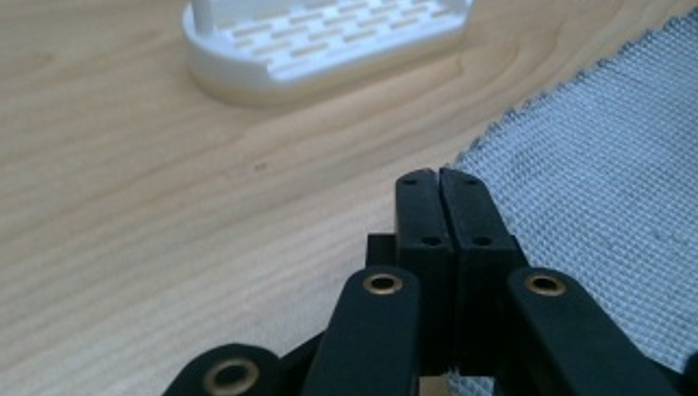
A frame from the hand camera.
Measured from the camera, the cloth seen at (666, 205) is 0.170 metres away.
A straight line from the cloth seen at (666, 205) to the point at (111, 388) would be 0.195 metres long.
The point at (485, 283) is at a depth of 0.078 metres.
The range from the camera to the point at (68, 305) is 0.150 metres.
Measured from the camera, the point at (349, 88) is 0.235 metres away.
